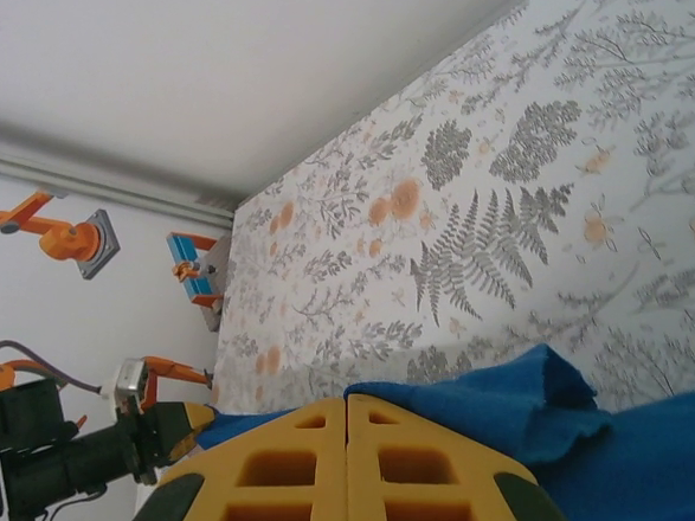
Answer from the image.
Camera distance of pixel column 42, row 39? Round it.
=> 0.51 m
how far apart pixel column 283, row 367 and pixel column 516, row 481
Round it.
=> 0.54 m
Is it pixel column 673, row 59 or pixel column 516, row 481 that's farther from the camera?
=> Pixel column 673, row 59
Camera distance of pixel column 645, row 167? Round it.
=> 0.26 m
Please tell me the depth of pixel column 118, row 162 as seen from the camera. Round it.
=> 0.82 m
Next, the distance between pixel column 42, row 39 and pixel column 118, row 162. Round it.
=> 0.33 m
